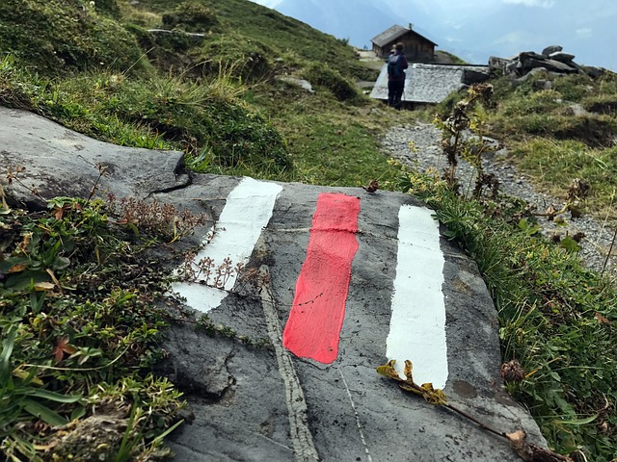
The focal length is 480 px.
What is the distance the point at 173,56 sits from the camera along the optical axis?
10.2 metres

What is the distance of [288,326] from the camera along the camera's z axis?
8.05ft

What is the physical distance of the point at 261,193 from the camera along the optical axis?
3.36 metres

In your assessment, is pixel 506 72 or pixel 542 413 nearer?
pixel 542 413

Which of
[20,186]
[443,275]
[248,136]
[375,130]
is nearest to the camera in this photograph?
[20,186]

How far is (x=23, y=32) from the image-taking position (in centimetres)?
573

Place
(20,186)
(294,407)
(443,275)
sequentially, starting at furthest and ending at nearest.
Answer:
(443,275) > (20,186) > (294,407)

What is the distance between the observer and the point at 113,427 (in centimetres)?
163

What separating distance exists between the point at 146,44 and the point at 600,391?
964 centimetres

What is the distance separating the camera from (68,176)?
282cm

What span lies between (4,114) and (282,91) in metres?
7.66

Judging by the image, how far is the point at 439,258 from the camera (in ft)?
10.2

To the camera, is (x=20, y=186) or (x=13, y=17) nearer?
(x=20, y=186)

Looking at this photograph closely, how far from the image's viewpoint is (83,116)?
4.11 m

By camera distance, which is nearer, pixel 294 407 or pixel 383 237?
pixel 294 407

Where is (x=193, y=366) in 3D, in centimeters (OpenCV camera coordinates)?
(-50, 58, 208)

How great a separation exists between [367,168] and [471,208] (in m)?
3.25

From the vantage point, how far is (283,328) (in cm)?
244

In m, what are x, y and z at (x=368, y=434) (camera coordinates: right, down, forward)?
(0.26, 0.86, 2.04)

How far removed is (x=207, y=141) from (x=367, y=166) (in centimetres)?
273

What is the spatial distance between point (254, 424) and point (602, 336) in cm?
254

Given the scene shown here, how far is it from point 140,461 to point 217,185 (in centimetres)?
213

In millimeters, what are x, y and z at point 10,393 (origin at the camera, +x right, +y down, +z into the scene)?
(-1014, 552, 1639)
